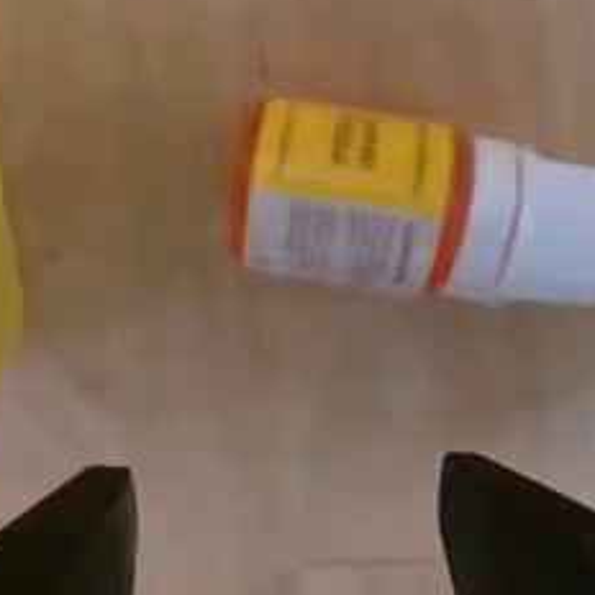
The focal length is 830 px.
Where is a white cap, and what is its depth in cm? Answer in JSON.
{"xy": [562, 239], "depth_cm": 8.8}
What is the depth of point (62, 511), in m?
0.084
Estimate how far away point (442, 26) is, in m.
0.090
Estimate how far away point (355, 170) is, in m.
0.089
